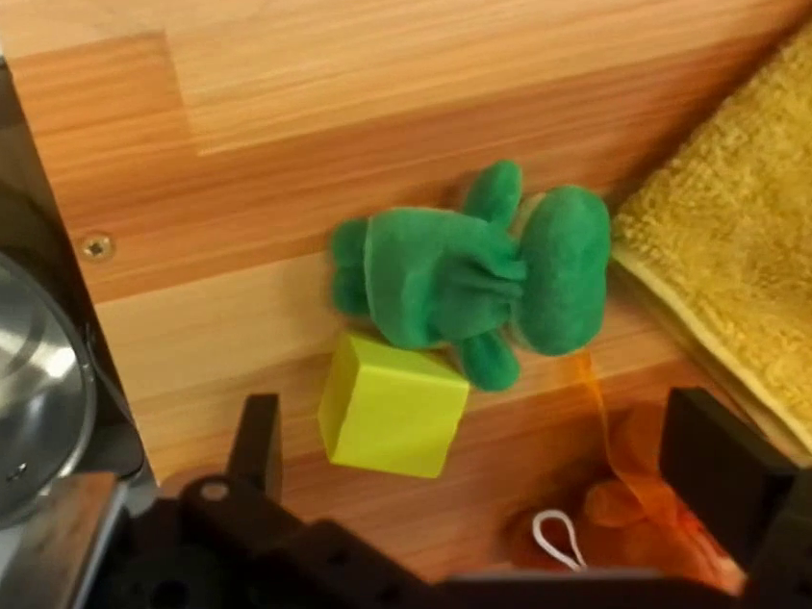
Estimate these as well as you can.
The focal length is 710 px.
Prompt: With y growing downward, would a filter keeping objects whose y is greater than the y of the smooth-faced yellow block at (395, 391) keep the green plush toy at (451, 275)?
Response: no

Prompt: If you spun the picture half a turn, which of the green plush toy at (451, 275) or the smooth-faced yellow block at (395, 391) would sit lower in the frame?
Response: the green plush toy

